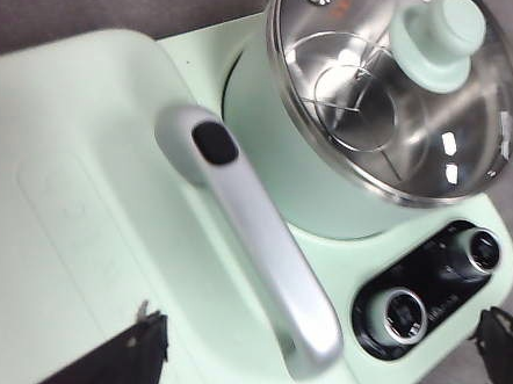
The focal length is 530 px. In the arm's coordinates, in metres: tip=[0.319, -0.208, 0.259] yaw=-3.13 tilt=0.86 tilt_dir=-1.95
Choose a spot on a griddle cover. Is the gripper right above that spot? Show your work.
Griddle cover: pixel (51, 258)
Spot straight below the gripper: (206, 381)
Gap right in the picture ≈ -0.073 m
Gap up in the picture ≈ 0.049 m
Picture right, in the arm's axes = (cos(yaw), sin(yaw)) = (cos(-3.13), sin(-3.13)) = (-1.000, -0.012)
Picture up, in the arm's axes = (-sin(yaw), cos(yaw)) = (0.012, -1.000)
Move = gap right × picture right + gap up × picture up = -0.073 × (-1.000, -0.012) + 0.049 × (0.012, -1.000) = (0.074, -0.048) m
Target = tip + move = (0.319, -0.208) + (0.074, -0.048) = (0.393, -0.256) m
Distance to move = √(0.074² + (-0.048)²) = 0.088 m
Lined up (within 0.02 m)? 0.088 ≥ 0.02, so no
